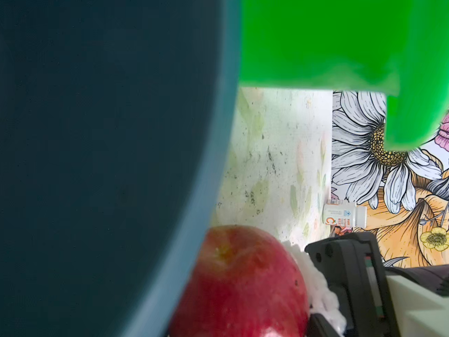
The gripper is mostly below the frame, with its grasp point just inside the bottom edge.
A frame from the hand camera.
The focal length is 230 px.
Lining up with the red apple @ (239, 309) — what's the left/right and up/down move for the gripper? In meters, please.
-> 0.001 m left and 0.016 m up.
